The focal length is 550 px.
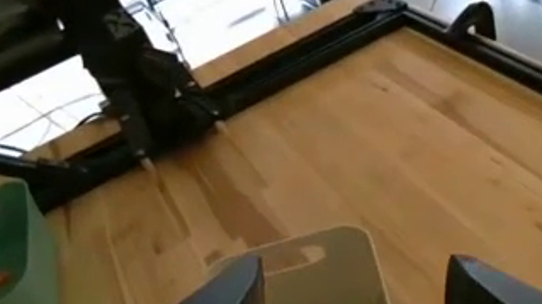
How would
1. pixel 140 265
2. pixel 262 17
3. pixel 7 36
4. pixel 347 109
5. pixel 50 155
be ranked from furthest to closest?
pixel 262 17 → pixel 7 36 → pixel 50 155 → pixel 347 109 → pixel 140 265

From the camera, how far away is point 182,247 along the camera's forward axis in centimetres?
59.1

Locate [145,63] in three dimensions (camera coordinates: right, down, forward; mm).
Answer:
(-153, -108, 697)

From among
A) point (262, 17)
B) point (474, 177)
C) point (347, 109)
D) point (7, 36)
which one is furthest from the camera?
point (262, 17)

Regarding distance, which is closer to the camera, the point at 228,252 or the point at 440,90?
the point at 228,252

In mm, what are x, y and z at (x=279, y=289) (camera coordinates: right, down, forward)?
(8, 115, 457)

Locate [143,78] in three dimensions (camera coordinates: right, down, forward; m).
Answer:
(-0.158, -0.091, 0.714)

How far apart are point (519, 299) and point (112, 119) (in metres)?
0.836

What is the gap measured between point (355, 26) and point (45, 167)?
47.1 cm

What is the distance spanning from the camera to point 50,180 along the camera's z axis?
0.708m

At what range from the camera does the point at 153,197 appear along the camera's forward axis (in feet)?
2.219

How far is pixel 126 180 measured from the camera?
28.55 inches

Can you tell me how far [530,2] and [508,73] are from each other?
2018 mm

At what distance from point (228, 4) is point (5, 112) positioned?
1.340 metres

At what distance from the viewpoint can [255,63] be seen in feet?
2.699

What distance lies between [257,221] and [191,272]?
0.282ft

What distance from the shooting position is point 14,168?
68.2cm

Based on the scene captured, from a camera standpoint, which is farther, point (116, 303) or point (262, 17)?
point (262, 17)

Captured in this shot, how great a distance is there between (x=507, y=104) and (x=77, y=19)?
1.633 feet

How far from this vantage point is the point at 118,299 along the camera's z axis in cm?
56.0

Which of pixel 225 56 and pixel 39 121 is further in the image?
pixel 39 121

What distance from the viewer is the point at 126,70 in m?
0.693

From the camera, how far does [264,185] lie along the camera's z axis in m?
0.626
